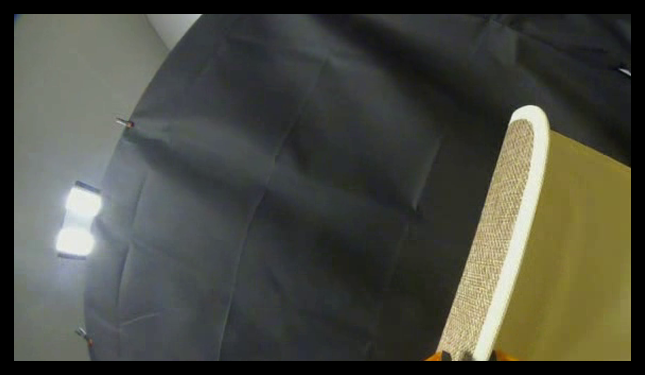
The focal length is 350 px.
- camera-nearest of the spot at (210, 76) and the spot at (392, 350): the spot at (392, 350)
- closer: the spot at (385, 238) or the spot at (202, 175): the spot at (385, 238)
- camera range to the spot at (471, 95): 82.0 cm
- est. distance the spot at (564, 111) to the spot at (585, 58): 18.6 cm
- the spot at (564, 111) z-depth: 72.9 cm
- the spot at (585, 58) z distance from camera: 66.0 cm
